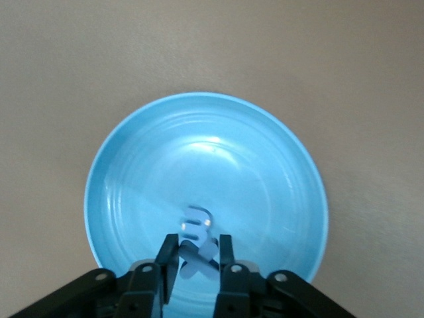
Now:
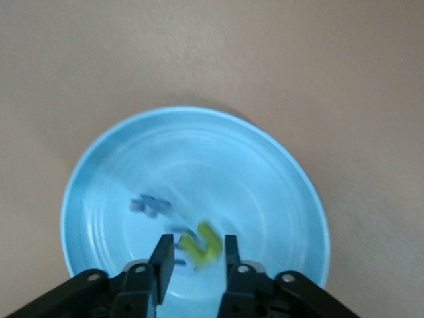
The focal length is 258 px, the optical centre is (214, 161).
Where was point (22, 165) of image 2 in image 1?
[44, 173]
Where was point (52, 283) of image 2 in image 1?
hidden
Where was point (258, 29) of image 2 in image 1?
[236, 23]
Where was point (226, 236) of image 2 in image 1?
on the gripper
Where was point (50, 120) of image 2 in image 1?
[66, 128]
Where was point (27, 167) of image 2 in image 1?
[49, 173]
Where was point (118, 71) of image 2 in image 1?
[122, 77]
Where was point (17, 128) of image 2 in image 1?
[38, 139]
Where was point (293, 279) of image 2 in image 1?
on the gripper
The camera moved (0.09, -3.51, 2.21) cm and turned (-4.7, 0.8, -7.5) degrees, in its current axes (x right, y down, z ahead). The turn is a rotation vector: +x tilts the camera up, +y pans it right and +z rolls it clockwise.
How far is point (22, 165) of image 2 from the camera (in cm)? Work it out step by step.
Match in image 1: (44, 173)
Lens distortion: small
With the camera's turn undone = (44, 173) rotated by (4.7, -0.8, 7.5) degrees = (40, 129)
Parallax in y = 129 - 165 = -36 px
Pixels from centre = 129 - 161 = -32 px
Depth = (focal length · move down - pixels from centre · move ahead) / parallax = (258 · (-3.51) - (-32) · 2.21) / (-36) = (-905.58 - (-70.72)) / (-36) = -834.86 / (-36) = 23.2 cm
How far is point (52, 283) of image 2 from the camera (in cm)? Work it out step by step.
Match in image 1: hidden, so can't triangulate
Depth ≈ 23.9 cm
